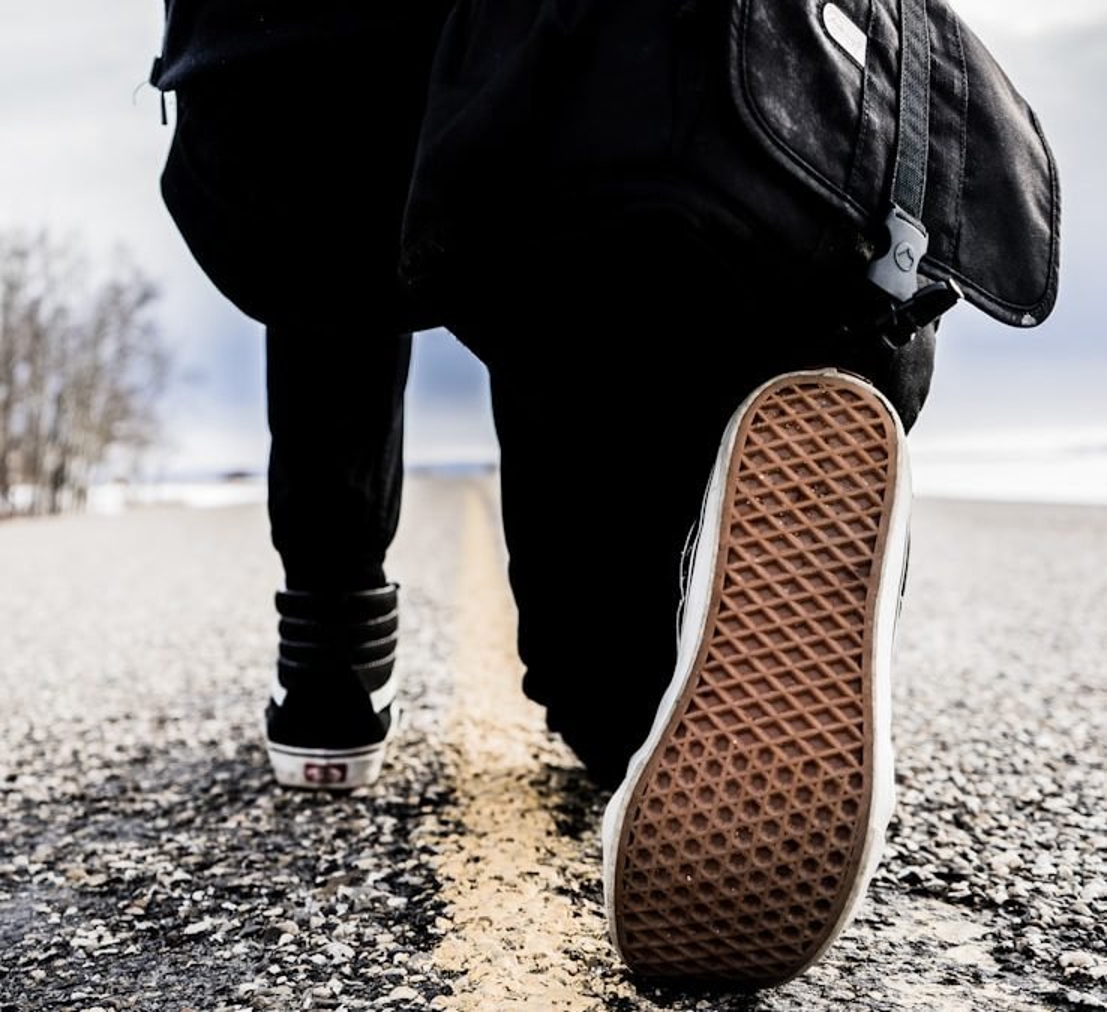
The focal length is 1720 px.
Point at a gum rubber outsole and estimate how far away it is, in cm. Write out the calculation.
Position in the image: (770, 699)
Edges: (711, 978), (842, 375)
Span in the image = √((842 - 711)² + (978 - 375)²) = 617 px
Actual span ≈ 28.8 cm
Depth = focal length × actual span / span in the image = 1720 × 28.8 / 617 = 80.3 cm
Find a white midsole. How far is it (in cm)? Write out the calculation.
Position in the image: (696, 634)
Edges: (624, 958), (836, 369)
Span in the image = √((836 - 624)² + (958 - 369)²) = 626 px
Actual span ≈ 29.8 cm
Depth = focal length × actual span / span in the image = 1720 × 29.8 / 626 = 81.9 cm
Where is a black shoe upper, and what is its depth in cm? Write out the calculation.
Position in the image: (335, 667)
Edges: (317, 747), (351, 592)
Span in the image = √((351 - 317)² + (747 - 592)²) = 159 px
Actual span ≈ 10.8 cm
Depth = focal length × actual span / span in the image = 1720 × 10.8 / 159 = 116.8 cm
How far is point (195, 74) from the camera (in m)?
0.983
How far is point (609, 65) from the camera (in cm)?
81.1
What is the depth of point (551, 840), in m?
1.056
